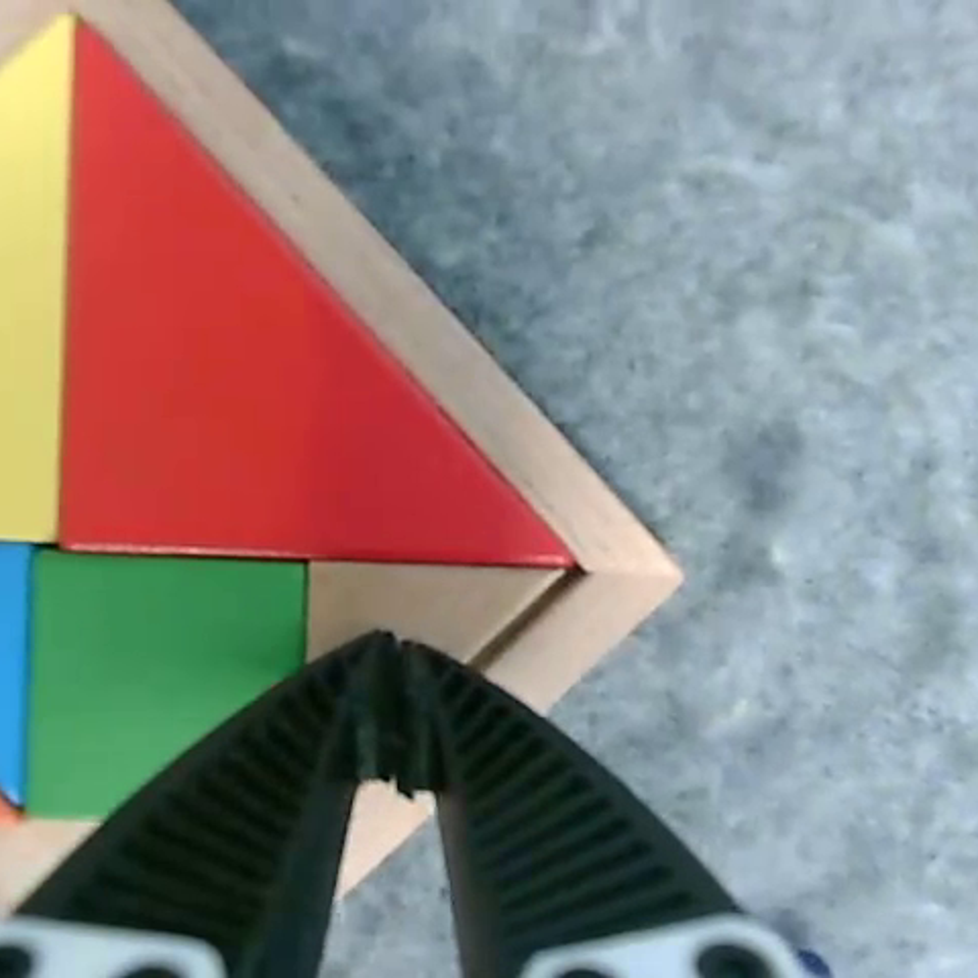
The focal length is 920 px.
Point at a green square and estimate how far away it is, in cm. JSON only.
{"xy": [151, 646], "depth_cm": 12.0}
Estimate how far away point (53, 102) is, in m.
0.12
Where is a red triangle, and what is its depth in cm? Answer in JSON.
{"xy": [241, 418], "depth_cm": 12.0}
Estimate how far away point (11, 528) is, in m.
0.12
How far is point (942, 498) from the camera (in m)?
0.14
